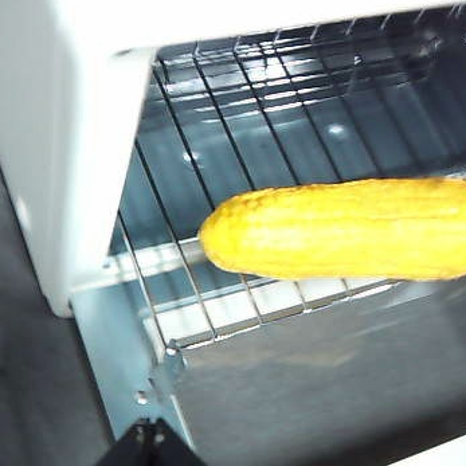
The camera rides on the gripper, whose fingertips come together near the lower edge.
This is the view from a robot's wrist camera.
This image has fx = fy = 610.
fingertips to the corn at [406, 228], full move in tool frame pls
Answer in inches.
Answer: right 4.3 inches, up 0.6 inches, forward 6.0 inches
